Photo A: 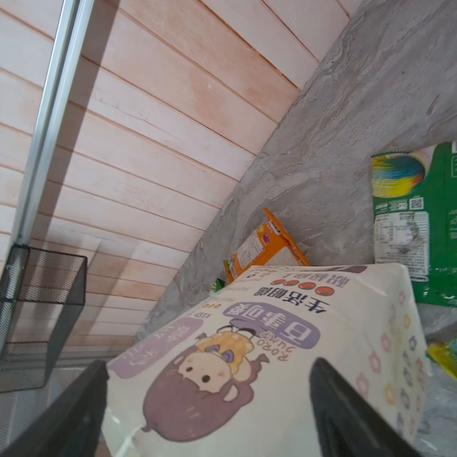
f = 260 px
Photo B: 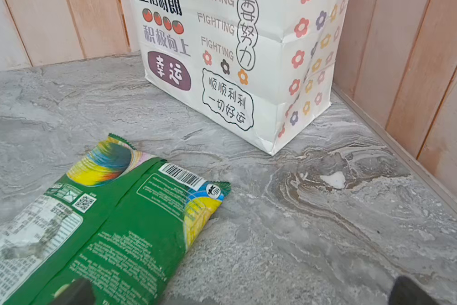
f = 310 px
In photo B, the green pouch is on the left.
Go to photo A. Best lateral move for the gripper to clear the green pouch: left.
